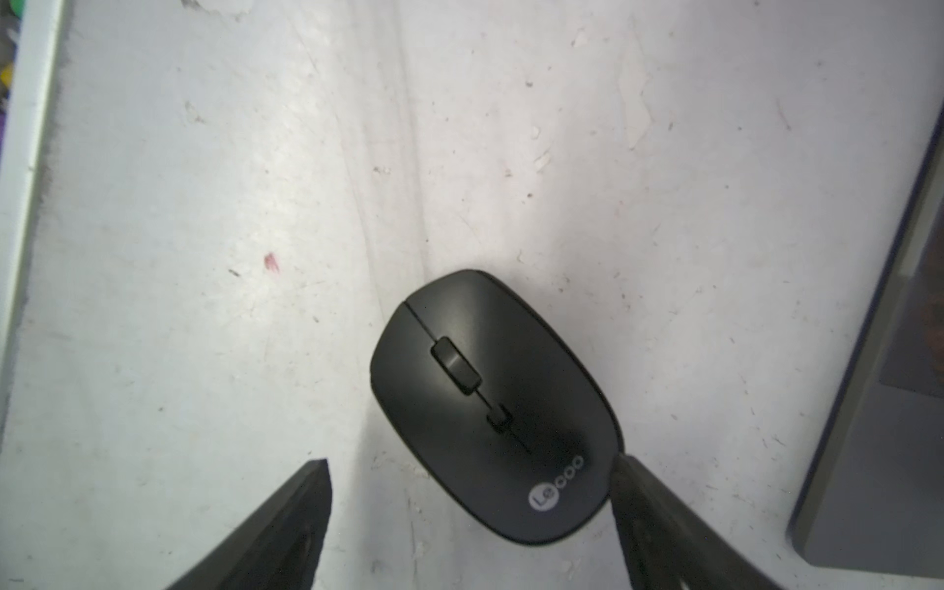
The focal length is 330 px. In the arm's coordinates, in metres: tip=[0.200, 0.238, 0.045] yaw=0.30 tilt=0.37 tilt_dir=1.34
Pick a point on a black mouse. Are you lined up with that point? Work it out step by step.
Black mouse: at (493, 402)
Going straight down, the gripper lands at: (463, 459)
Offset right in the image ≈ 0.010 m
Offset up in the image ≈ 0.017 m
Image right, in the arm's axes = (cos(yaw), sin(yaw)) = (cos(0.30), sin(0.30)) = (0.955, 0.296)
Image up, in the arm's axes = (-sin(yaw), cos(yaw)) = (-0.296, 0.955)
Move = offset right · image right + offset up · image up = 0.010 · (0.955, 0.296) + 0.017 · (-0.296, 0.955) = (0.005, 0.019) m
Goal = tip + move = (0.200, 0.238) + (0.005, 0.019) = (0.205, 0.257) m
Length of the move = √(0.005² + 0.019²) = 0.01965 m
Lined up (within 0.02 m)? 0.01965 < 0.02, so yes
